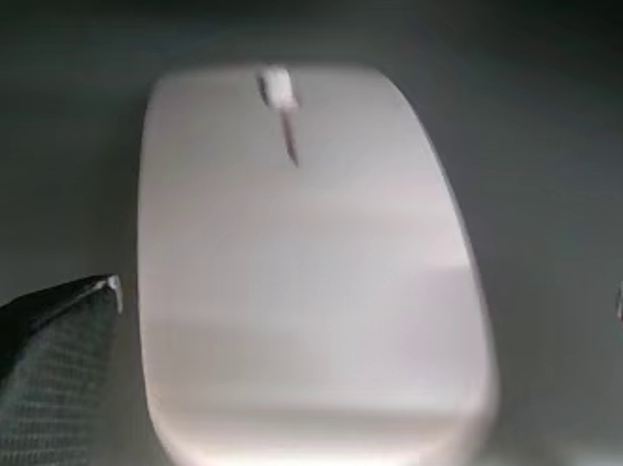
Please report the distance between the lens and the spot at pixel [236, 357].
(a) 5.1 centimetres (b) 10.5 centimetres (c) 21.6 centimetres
b

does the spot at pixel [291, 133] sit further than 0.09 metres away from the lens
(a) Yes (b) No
a

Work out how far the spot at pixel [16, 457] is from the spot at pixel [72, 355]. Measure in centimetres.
1.6 centimetres.

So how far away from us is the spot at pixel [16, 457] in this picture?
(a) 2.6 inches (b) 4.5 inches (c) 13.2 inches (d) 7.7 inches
a

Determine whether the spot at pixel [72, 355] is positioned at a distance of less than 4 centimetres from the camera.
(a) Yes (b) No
b

